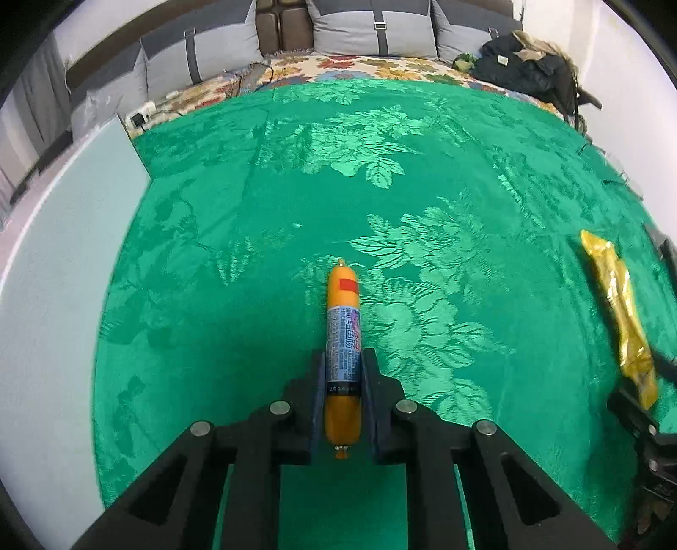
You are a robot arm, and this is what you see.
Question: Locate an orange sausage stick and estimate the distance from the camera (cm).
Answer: x=344, y=338, 11.7 cm

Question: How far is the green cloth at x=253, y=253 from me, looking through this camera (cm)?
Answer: 16.3 cm

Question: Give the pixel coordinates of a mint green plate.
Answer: not in frame

